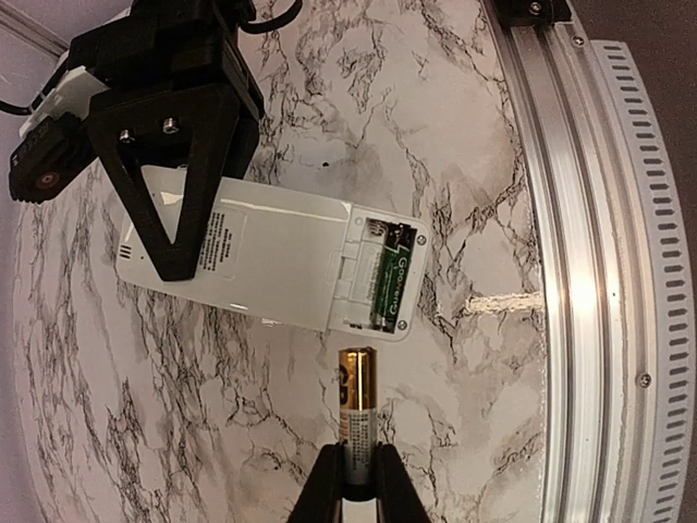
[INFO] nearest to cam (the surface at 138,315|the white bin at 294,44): not found
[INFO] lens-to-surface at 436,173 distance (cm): 25.8
